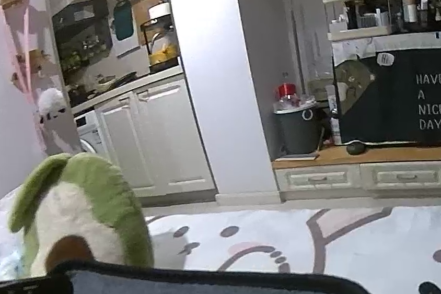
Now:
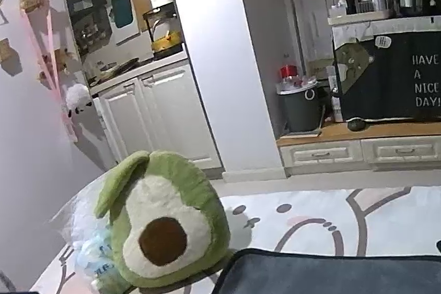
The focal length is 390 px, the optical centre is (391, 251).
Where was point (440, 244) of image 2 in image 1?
[424, 287]
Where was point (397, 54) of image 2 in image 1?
[400, 73]
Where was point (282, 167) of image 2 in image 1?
[278, 192]
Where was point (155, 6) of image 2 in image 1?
[153, 17]
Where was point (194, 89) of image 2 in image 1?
[188, 105]
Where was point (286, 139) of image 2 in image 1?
[282, 161]
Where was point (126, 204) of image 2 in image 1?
[36, 217]
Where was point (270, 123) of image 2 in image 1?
[265, 144]
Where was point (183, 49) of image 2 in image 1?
[178, 63]
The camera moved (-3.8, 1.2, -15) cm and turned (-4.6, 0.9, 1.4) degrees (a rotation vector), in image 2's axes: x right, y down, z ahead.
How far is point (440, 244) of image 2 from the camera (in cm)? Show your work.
In image 1: (424, 287)
Lens distortion: small
Corrected for the turn = (424, 287) rotated by (4.6, -0.9, -1.4) degrees = (418, 255)
Disparity in x = 418 - 440 = -22 px
Pixels from centre = 418 - 391 = 27 px
Depth = (focal length * move right - pixels from centre * move ahead) / disparity = (390 * (-3.8) - 27 * (-15)) / (-22) = (-1482 - (-405)) / (-22) = -1077 / (-22) = 49.0 cm
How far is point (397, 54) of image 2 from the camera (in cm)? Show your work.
In image 1: (400, 73)
Lens distortion: too large to triangulate
Depth by eye ≈ 185.1 cm
